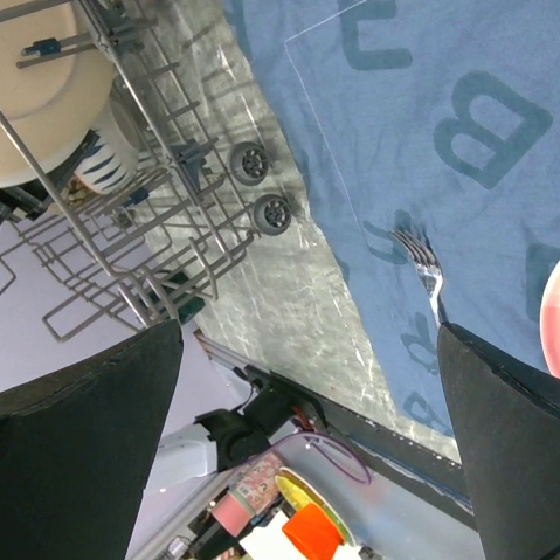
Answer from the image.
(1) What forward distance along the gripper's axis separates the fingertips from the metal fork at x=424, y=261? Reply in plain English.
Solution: 128 millimetres from the fingertips.
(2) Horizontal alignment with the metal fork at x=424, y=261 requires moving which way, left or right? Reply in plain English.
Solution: Hmm, right.
